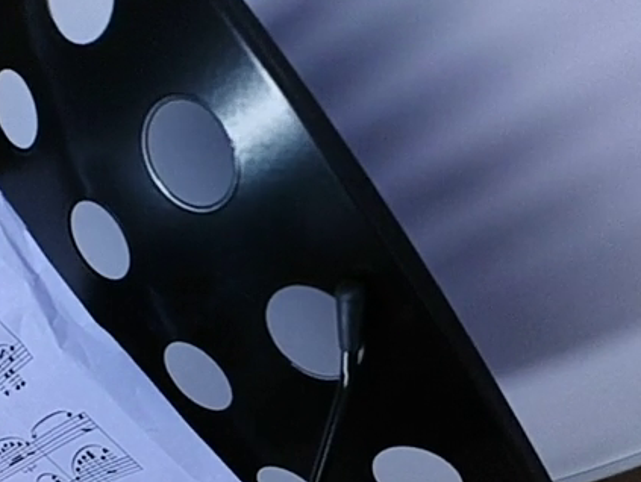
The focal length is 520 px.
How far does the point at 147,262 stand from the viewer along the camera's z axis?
117mm

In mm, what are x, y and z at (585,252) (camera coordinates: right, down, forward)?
(263, 11, 464)

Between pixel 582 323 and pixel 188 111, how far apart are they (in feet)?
1.693

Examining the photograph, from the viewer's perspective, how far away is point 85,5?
0.093 meters

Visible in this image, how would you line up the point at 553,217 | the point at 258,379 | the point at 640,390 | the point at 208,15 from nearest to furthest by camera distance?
the point at 208,15 → the point at 258,379 → the point at 553,217 → the point at 640,390

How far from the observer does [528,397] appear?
555mm

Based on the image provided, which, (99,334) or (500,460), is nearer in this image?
(500,460)

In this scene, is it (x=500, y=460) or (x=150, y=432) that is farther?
(x=150, y=432)

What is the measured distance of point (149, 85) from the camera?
0.311 feet

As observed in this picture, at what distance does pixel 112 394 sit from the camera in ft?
0.437

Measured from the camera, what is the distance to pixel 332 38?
445 mm

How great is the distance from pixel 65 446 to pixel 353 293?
11.1 cm

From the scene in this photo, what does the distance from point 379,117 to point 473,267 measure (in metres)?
0.179

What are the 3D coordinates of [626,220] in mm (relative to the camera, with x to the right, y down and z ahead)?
(296, -20, 437)

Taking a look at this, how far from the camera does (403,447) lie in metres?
0.105

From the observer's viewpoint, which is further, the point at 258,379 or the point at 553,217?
the point at 553,217

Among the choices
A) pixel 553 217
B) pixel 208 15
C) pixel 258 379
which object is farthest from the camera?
pixel 553 217

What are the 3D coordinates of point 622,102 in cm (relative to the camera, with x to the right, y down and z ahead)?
(26.8, -12.3, 39.2)

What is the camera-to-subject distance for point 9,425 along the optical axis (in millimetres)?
137

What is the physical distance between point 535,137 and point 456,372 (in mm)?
399

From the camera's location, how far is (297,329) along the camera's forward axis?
104mm

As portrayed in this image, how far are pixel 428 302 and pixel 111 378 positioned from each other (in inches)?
3.67

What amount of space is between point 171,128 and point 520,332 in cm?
50.9
